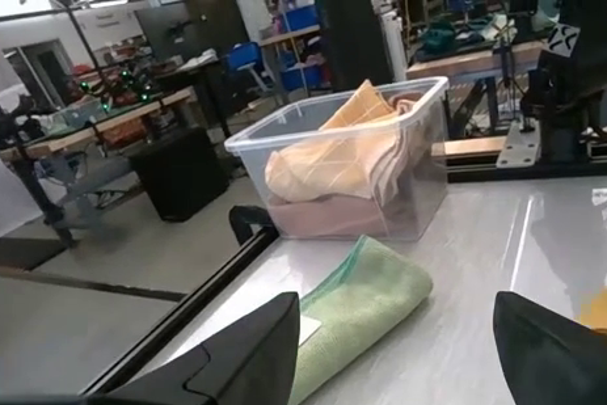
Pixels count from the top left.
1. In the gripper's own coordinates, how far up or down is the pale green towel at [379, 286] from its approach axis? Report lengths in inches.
down 5 inches
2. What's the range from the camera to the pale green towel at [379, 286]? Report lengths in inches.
15 inches
